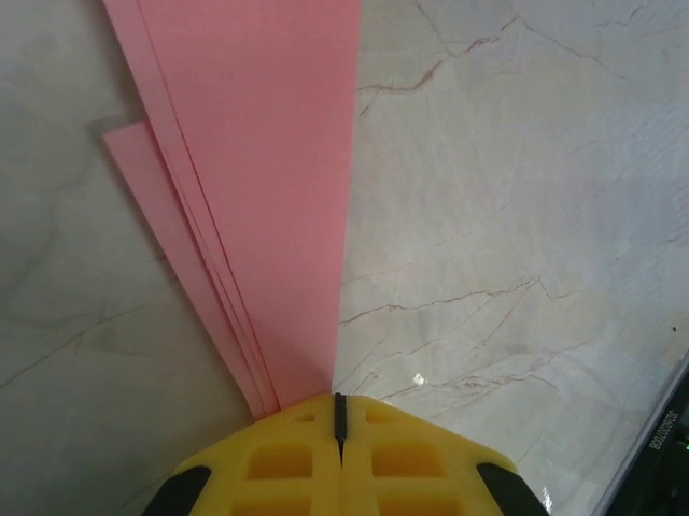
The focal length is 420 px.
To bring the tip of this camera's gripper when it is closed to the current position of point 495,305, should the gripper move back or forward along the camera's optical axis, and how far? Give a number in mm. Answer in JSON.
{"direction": "forward", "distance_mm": 44}

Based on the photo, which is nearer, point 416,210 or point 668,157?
point 416,210

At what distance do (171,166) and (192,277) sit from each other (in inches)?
0.73

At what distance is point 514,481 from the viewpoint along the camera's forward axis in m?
0.058

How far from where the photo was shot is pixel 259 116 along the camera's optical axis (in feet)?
0.246

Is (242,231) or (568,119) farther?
(568,119)

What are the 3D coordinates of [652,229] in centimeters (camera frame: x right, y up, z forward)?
(17.6, 1.7, 23.4)

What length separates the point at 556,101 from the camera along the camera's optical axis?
5.67 inches

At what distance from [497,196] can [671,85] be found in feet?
0.562

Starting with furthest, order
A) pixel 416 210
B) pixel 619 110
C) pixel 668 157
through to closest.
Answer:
pixel 668 157 → pixel 619 110 → pixel 416 210

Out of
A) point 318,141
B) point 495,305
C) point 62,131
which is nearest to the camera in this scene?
point 62,131

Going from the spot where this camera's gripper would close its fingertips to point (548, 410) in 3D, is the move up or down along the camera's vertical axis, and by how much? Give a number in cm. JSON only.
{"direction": "down", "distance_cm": 2.8}

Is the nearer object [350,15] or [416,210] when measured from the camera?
[350,15]

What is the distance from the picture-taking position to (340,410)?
80 millimetres

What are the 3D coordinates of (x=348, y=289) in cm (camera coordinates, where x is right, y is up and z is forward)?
(0.2, -0.7, 9.5)

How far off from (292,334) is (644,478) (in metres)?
0.308

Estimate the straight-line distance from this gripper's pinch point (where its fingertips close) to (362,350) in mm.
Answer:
16

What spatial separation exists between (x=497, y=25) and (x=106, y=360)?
0.126m

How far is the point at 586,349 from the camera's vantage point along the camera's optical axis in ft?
0.634

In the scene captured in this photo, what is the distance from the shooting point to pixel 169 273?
69 millimetres

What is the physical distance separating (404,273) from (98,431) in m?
0.072

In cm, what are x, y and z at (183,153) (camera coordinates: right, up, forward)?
(-2.5, 1.7, 6.7)

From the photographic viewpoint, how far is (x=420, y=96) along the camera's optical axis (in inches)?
3.99

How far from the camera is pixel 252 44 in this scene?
7.2cm

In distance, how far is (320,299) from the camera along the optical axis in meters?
0.090

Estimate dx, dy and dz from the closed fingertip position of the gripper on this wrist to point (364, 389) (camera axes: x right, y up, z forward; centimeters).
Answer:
(0.6, 0.3, 1.0)
